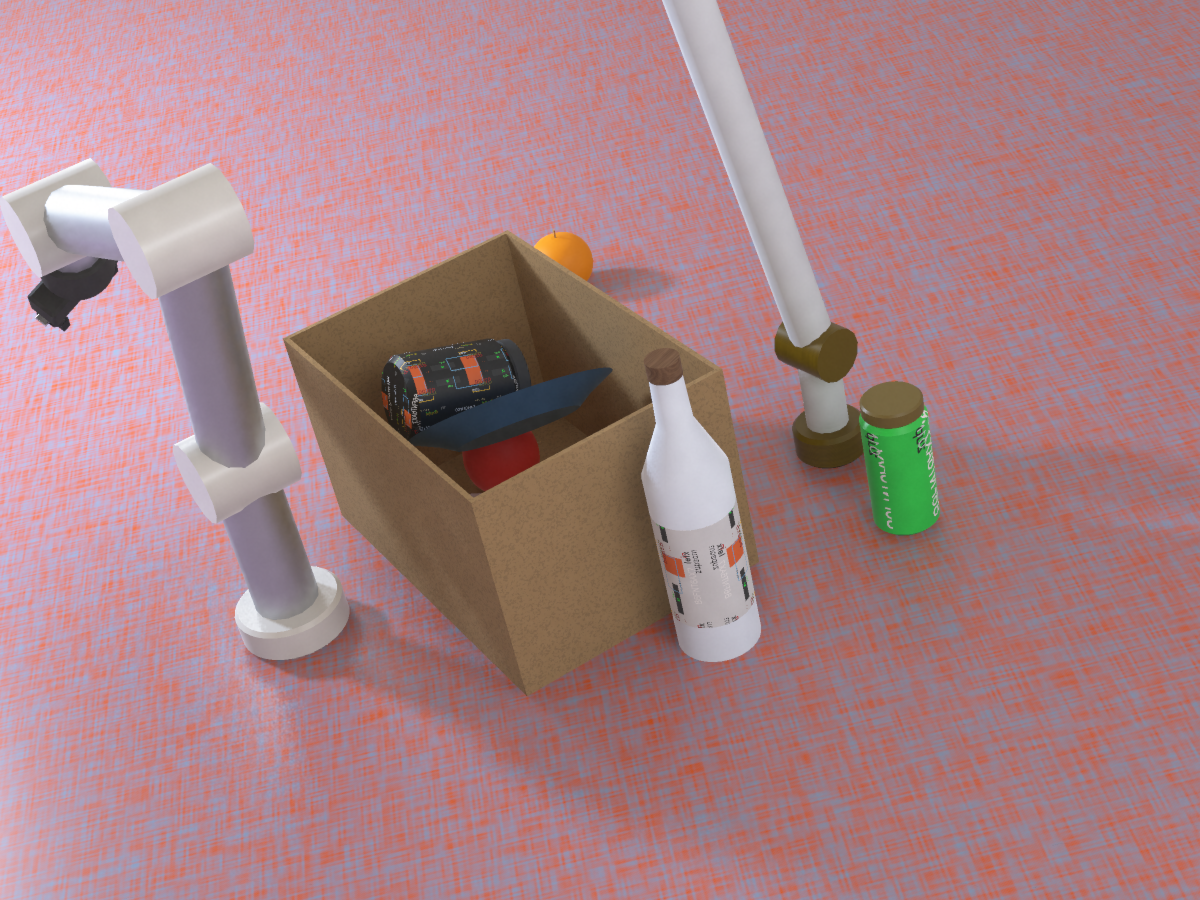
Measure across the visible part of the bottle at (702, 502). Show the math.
True size ≈ 7.4 cm
Opposite edges: (650, 514), (735, 495)
Size in pixels = √((735 - 650)² + (514 - 495)²) = 87 px
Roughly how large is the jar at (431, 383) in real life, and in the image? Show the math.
True size ≈ 14.0 cm
Opposite edges: (384, 405), (516, 346)
Size in pixels = √((516 - 384)² + (405 - 346)²) = 145 px
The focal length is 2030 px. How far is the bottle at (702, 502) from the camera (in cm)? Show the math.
Depth = focal length × true size / size in pixels = 2030 × 7.4 / 87 = 172.7 cm
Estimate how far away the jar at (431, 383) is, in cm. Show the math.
Depth = focal length × true size / size in pixels = 2030 × 14.0 / 145 = 196.0 cm
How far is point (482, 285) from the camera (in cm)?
207.4
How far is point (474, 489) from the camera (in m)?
2.090
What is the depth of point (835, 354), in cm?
193.9
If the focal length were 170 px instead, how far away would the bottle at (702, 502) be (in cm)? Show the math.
Depth = focal length × true size / size in pixels = 170 × 7.4 / 87 = 14.5 cm
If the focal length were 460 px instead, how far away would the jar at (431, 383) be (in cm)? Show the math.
Depth = focal length × true size / size in pixels = 460 × 14.0 / 145 = 44.4 cm
